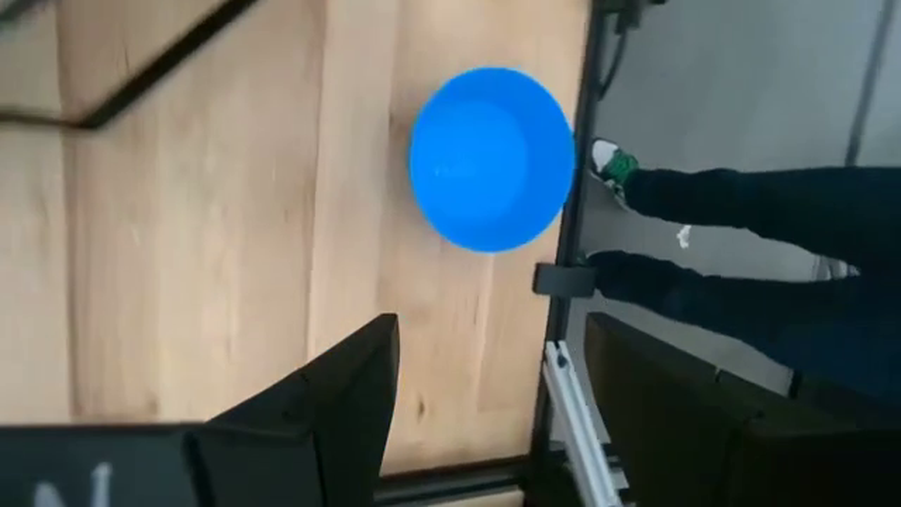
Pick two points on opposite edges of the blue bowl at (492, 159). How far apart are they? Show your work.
Physical span ≈ 12.0 cm
Edge pixels: (492, 68), (492, 252)
Span in the image = 252 - 68 = 184 px
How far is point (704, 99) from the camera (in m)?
1.377
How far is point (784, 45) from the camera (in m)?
1.450
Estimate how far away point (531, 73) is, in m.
0.343
